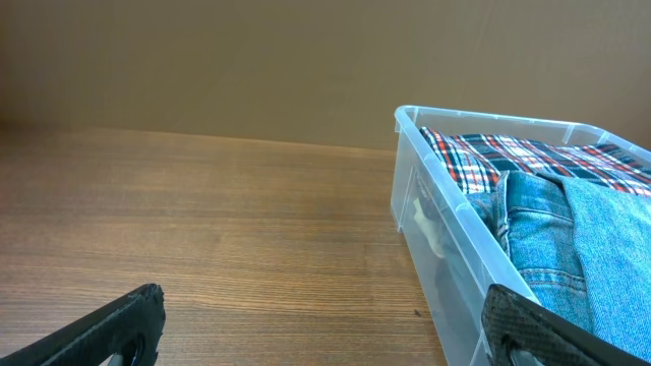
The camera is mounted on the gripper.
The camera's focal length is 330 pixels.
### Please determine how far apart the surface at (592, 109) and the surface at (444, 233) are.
Roughly 548 mm

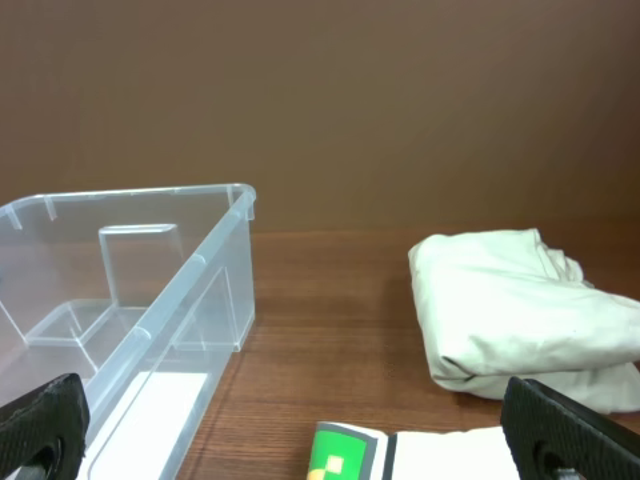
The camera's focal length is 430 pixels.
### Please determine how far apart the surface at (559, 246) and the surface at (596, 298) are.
Roughly 240 mm

